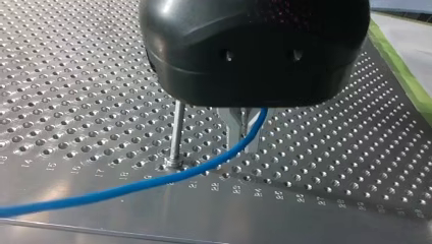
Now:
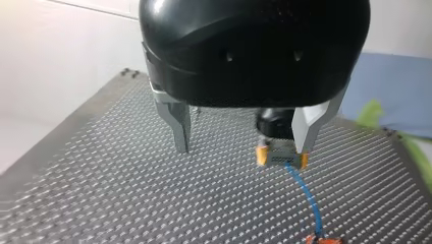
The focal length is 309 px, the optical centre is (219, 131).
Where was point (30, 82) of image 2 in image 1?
out of view
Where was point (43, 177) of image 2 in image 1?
out of view
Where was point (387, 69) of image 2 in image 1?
out of view
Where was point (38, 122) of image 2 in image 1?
out of view
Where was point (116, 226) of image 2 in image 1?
out of view
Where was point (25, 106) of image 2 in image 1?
out of view
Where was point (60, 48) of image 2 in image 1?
out of view
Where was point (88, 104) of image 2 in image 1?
out of view
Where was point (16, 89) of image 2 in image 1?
out of view
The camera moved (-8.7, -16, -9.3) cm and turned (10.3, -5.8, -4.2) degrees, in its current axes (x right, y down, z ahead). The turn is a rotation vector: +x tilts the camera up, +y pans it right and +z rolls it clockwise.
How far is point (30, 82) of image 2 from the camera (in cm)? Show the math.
In image 1: out of view, so can't triangulate
Estimated depth ~ 155.1 cm
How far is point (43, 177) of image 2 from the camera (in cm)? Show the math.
In image 1: out of view, so can't triangulate
Estimated depth ~ 51.0 cm
